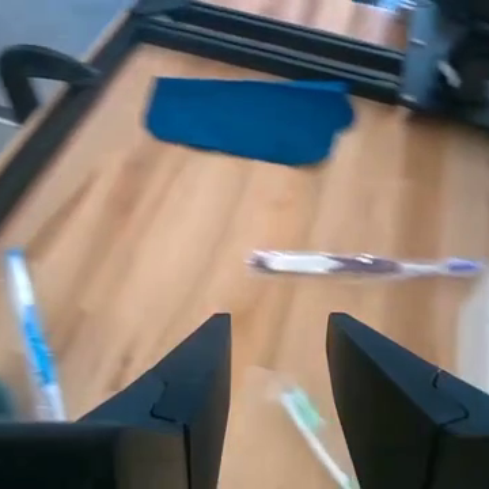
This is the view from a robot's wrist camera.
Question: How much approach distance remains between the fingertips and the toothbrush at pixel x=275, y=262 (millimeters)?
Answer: 237

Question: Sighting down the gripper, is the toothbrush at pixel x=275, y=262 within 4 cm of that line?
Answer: No

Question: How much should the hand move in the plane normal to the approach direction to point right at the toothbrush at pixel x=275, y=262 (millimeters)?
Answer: right: 13, down: 78

